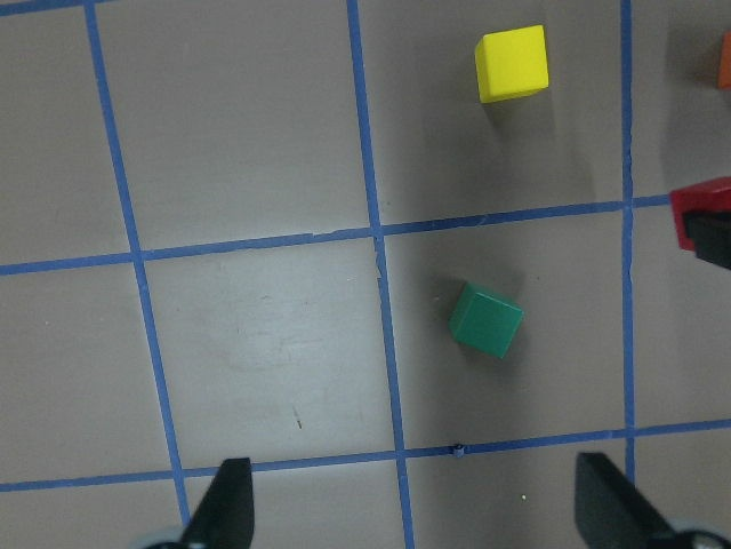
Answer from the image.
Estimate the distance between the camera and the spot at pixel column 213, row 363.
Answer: 54.1 cm
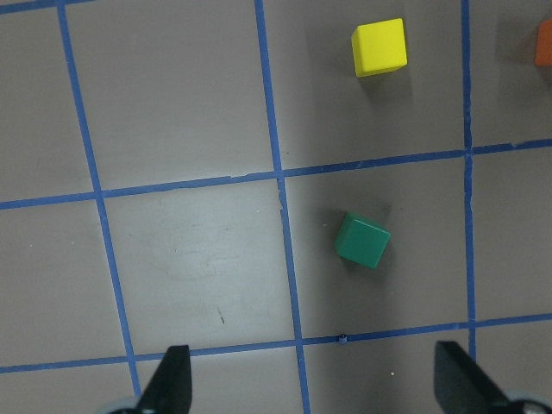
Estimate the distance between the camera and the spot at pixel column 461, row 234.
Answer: 52.6 cm
